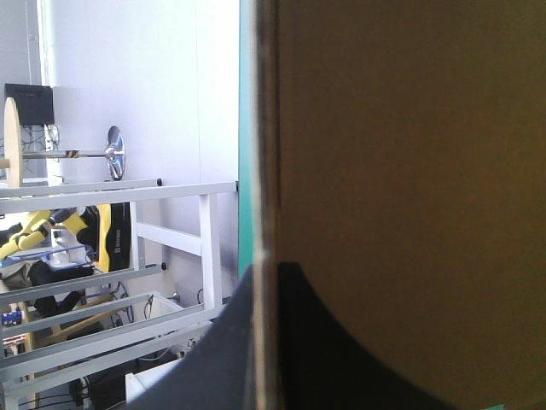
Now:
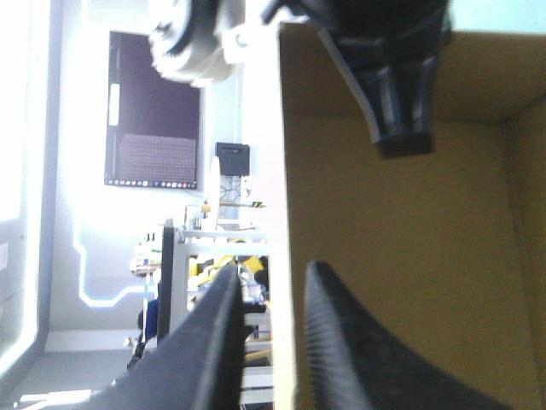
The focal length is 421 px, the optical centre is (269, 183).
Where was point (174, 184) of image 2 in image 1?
out of view
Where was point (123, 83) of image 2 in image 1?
out of view
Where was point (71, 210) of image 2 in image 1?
out of view
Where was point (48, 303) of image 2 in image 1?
out of view
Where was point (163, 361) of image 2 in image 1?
on the gripper
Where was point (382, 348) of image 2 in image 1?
on the gripper
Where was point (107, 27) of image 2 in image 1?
out of view
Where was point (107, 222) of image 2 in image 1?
out of view
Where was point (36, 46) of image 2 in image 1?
out of view
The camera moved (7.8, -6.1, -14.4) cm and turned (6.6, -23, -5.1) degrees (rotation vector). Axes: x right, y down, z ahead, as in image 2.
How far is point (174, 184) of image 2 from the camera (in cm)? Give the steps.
Match in image 1: out of view, so can't triangulate
Depth by eye ≈ 441.5 cm
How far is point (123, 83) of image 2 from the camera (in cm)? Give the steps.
Match in image 1: out of view, so can't triangulate
Depth by eye ≈ 433.0 cm
